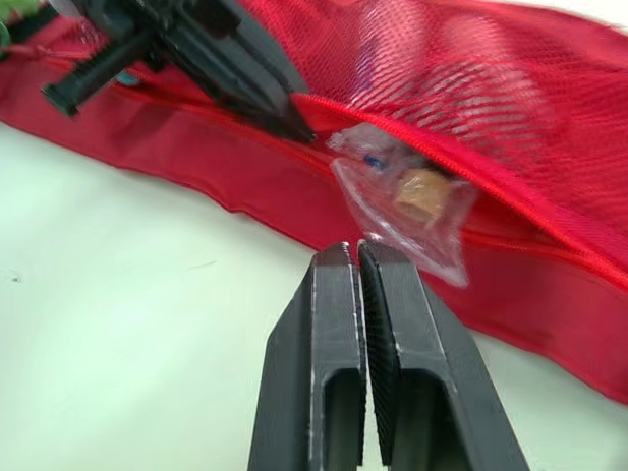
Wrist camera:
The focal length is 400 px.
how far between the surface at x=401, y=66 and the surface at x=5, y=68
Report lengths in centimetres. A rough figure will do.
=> 22 centimetres
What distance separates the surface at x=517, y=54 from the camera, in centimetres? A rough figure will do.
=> 18 centimetres
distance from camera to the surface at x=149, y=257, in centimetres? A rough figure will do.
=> 17 centimetres
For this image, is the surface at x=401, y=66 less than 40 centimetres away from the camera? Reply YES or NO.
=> YES
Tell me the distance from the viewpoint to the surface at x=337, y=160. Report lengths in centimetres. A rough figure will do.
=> 17 centimetres
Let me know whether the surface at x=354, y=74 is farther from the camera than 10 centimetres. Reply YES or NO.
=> YES
